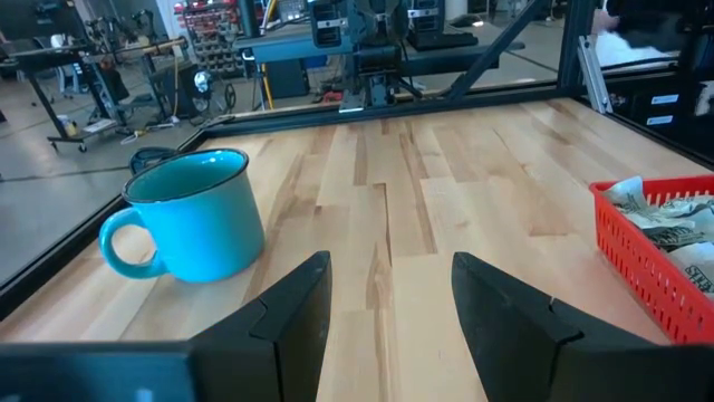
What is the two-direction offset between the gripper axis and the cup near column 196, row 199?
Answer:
The sideways and vertical offset from the gripper's axis to the cup near column 196, row 199 is 13.7 centimeters to the left and 3.6 centimeters down.
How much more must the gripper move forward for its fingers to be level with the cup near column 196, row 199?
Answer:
Something like 16.6 centimeters.
